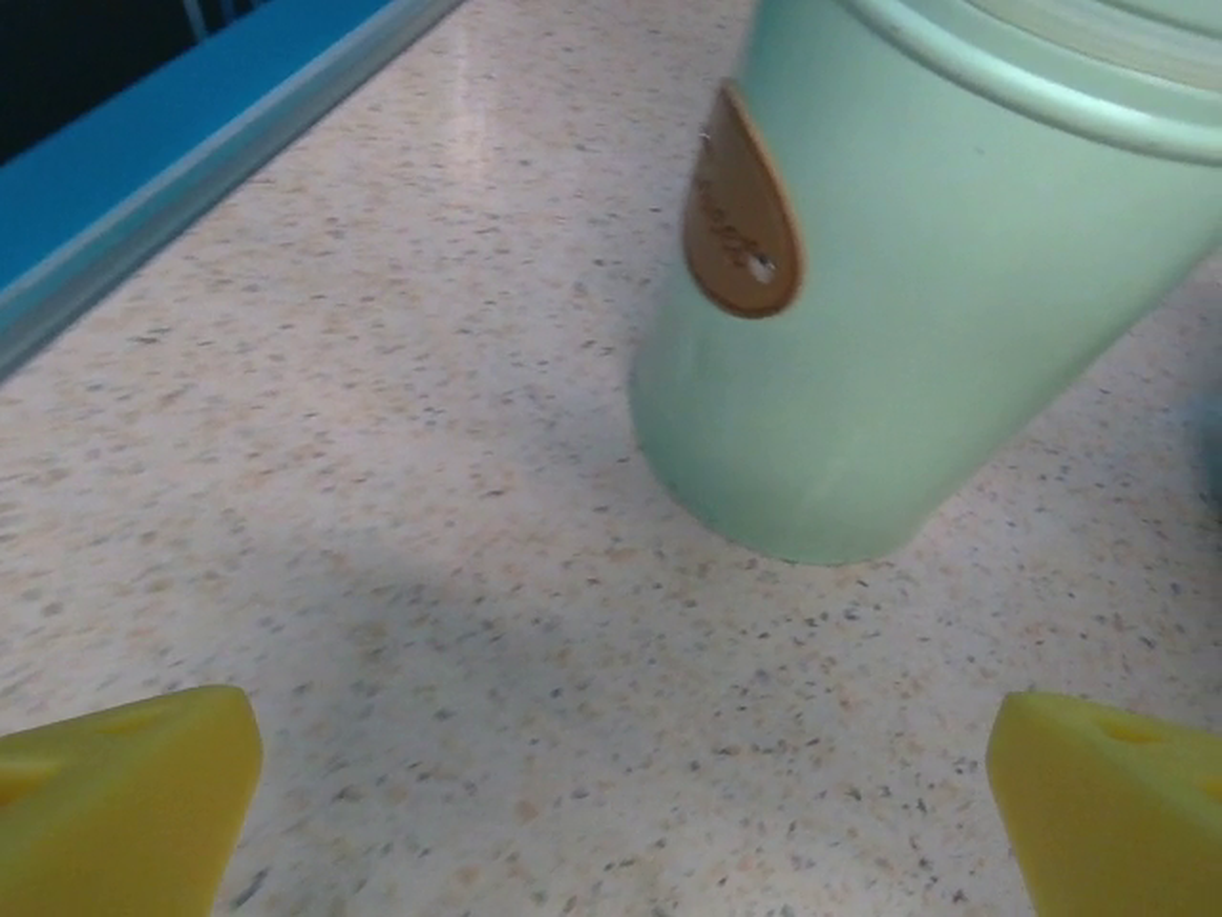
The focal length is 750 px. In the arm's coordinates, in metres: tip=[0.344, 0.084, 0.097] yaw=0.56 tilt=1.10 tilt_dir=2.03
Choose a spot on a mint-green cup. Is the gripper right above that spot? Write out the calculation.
Mint-green cup: at (917, 325)
Spot straight below the gripper: (543, 836)
Offset right in the picture ≈ 0.054 m
Offset up in the picture ≈ 0.075 m
Picture right, in the arm's axes = (cos(yaw), sin(yaw)) = (cos(0.56), sin(0.56)) = (0.847, 0.531)
Picture up, in the arm's axes = (-sin(yaw), cos(yaw)) = (-0.531, 0.847)
Move = offset right × picture right + offset up × picture up = 0.054 × (0.847, 0.531) + 0.075 × (-0.531, 0.847) = (0.006, 0.092) m
Target = tip + move = (0.344, 0.084) + (0.006, 0.092) = (0.350, 0.176) m
Distance to move = √(0.006² + 0.092²) = 0.092 m
Lined up (within 0.02 m)? 0.092 ≥ 0.02, so no
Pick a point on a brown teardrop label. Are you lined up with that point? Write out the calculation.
Brown teardrop label: at (743, 201)
Spot straight below the gripper: (543, 836)
Offset right in the picture ≈ 0.022 m
Offset up in the picture ≈ 0.101 m
Picture right, in the arm's axes = (cos(yaw), sin(yaw)) = (cos(0.56), sin(0.56)) = (0.847, 0.531)
Picture up, in the arm's axes = (-sin(yaw), cos(yaw)) = (-0.531, 0.847)
Move = offset right × picture right + offset up × picture up = 0.022 × (0.847, 0.531) + 0.101 × (-0.531, 0.847) = (-0.035, 0.097) m
Target = tip + move = (0.344, 0.084) + (-0.035, 0.097) = (0.309, 0.181) m
Distance to move = √((-0.035)² + 0.097²) = 0.103 m
Lined up (within 0.02 m)? 0.103 ≥ 0.02, so no
